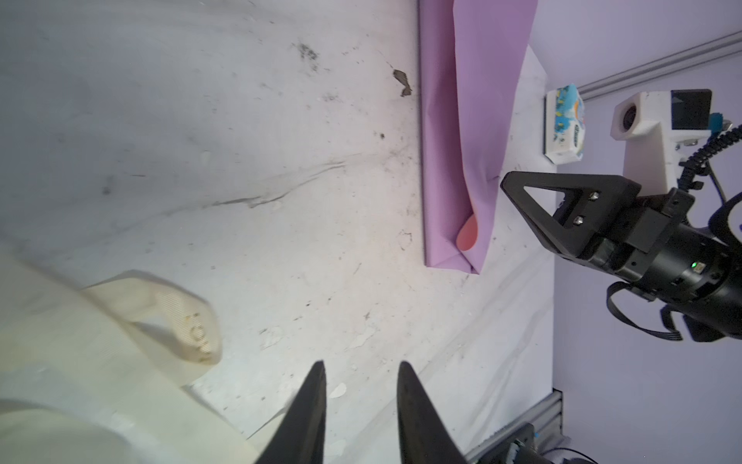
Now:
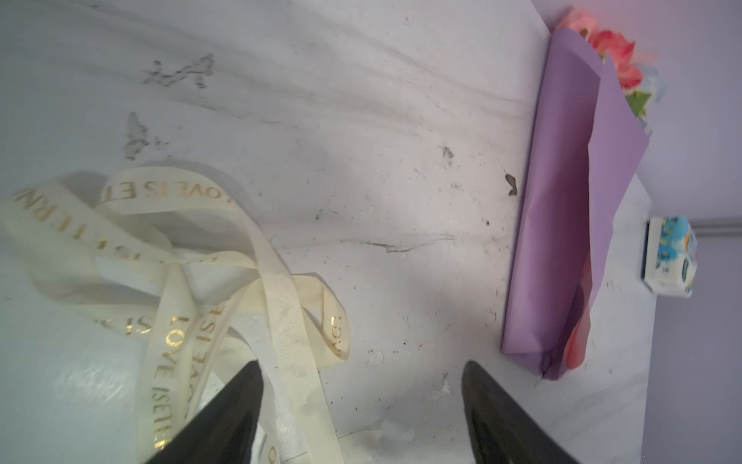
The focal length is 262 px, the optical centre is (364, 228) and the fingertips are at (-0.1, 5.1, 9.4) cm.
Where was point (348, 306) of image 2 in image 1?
[210, 293]
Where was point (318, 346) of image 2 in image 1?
[169, 363]
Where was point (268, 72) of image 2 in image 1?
out of view
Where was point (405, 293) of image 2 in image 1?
[293, 248]
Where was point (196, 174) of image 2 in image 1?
out of view
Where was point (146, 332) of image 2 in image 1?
out of view
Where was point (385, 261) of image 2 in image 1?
[250, 220]
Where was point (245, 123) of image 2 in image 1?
out of view
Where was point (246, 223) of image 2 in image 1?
out of view
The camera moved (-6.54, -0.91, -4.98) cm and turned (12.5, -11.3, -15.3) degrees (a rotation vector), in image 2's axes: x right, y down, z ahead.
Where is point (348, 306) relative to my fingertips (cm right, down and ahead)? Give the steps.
Same point in image 1: (210, 293)
Lens distortion: small
Without the rotation = (210, 293) rotated by (-12.5, 11.3, 15.3) degrees = (248, 311)
Shift in x = 248 − 348 = -100 px
Pixels from centre = 248 − 364 = -116 px
Depth = (focal length × move right − pixels from centre × move ahead) / shift = (262 × (-6.54) − (-116) × (-4.98)) / (-100) = (-1713.48 − 577.68) / (-100) = -2291.16 / (-100) = 22.9 cm
Right of the camera ≈ -1.4 cm
Down from the camera ≈ 6.4 cm
Offset = (right, down, depth) − fingertips = (-1.4, 6.4, 22.9) − (-0.1, 5.1, 9.4) = (-1.3, 1.3, 13.5) cm
Between the fingers? no
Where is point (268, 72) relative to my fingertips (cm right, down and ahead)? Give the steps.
Same point in image 1: out of view, so can't triangulate
Depth ≈ 21.0 cm
Right of the camera ≈ -7.7 cm
Down from the camera ≈ -11.7 cm
Offset = (right, down, depth) − fingertips = (-7.7, -11.7, 21.0) − (-0.1, 5.1, 9.4) = (-7.6, -16.8, 11.6) cm
Between the fingers? no
